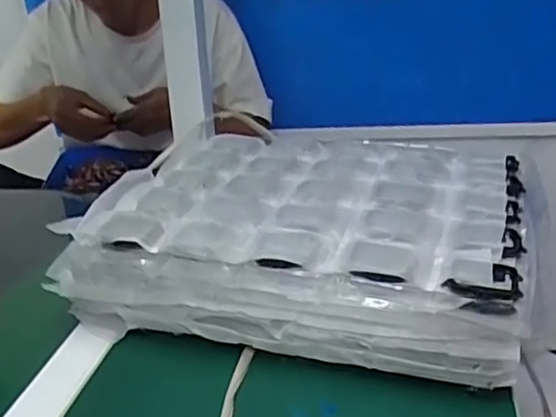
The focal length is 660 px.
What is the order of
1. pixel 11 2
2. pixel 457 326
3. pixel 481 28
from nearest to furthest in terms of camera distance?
pixel 457 326
pixel 481 28
pixel 11 2

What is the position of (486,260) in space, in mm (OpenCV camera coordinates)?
(135, 34, 437)

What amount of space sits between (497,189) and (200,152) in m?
0.279

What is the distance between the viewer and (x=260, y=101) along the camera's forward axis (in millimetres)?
1064

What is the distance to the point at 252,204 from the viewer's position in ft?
1.749

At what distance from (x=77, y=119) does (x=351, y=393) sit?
66.6 centimetres

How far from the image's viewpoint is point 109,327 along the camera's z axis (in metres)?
0.517

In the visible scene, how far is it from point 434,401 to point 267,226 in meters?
0.170

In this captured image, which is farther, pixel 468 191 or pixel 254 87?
pixel 254 87

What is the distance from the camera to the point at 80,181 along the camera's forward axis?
1.076 m

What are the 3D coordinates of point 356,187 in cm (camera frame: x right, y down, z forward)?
(6.3, -1.7, 54.3)

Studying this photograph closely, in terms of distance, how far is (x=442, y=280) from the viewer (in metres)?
0.424

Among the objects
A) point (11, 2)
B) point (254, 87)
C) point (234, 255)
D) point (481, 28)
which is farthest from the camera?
point (11, 2)

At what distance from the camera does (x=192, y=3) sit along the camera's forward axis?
0.717 metres

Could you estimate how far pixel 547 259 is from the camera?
1144 millimetres

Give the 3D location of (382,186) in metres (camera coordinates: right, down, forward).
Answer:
(0.083, -0.017, 0.539)

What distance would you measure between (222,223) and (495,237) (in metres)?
0.197

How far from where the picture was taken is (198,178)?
1.956ft

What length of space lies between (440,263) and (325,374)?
10.8 centimetres

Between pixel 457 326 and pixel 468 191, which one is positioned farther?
pixel 468 191

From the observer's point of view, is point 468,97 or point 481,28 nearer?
point 481,28

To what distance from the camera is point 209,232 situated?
495 mm

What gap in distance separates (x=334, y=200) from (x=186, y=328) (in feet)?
0.495
